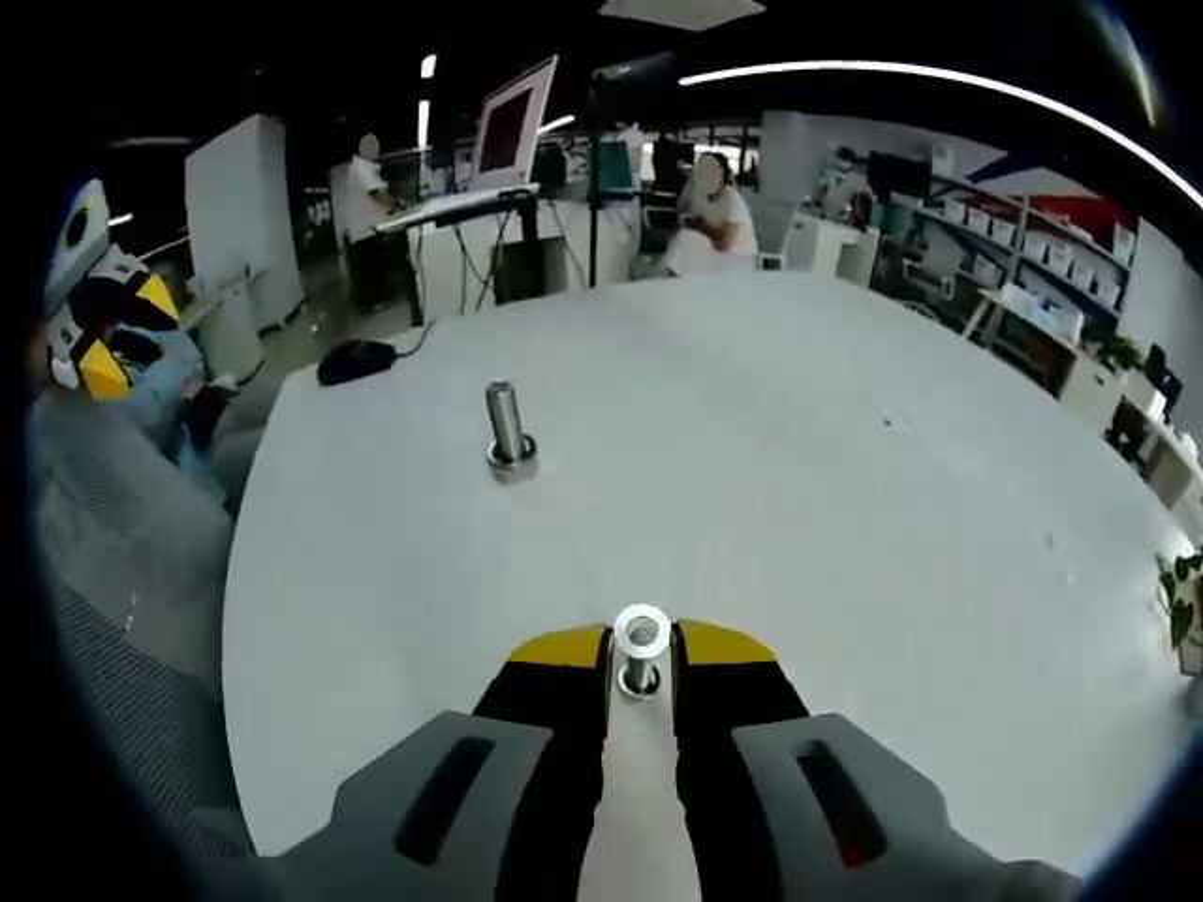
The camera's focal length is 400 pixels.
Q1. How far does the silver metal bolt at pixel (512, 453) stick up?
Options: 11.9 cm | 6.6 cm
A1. 6.6 cm

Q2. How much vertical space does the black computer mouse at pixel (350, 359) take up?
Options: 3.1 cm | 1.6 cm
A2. 3.1 cm

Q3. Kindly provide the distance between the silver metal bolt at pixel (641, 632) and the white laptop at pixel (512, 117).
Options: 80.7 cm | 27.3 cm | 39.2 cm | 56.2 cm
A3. 80.7 cm

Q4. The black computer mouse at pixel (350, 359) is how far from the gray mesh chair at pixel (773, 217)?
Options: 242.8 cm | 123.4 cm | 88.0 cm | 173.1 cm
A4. 242.8 cm

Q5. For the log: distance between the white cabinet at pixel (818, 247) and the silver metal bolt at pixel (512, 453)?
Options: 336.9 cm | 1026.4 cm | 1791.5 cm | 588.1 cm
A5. 336.9 cm

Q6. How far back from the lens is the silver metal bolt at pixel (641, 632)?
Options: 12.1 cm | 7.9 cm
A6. 12.1 cm

